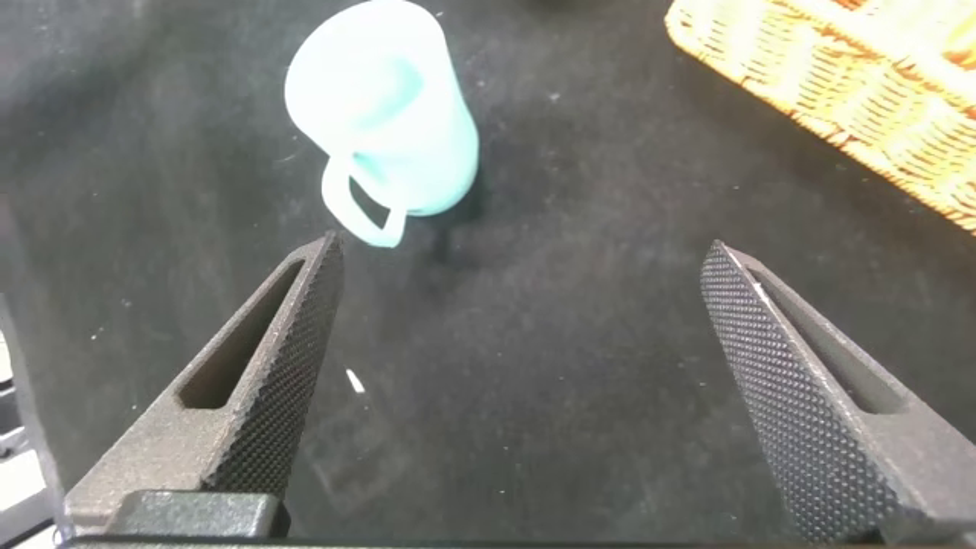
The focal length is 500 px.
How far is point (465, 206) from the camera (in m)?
0.30
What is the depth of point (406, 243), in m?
0.30
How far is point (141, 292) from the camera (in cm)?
33.6
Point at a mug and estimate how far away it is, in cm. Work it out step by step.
Pixel: (371, 61)
Edges: (321, 147), (459, 92)
Size in the image = sqrt((459 - 321)**2 + (147 - 92)**2) = 149 px
Real size ~ 7.3 cm
Depth = focal length * real size / size in the image = 500 * 7.3 / 149 = 24.5 cm
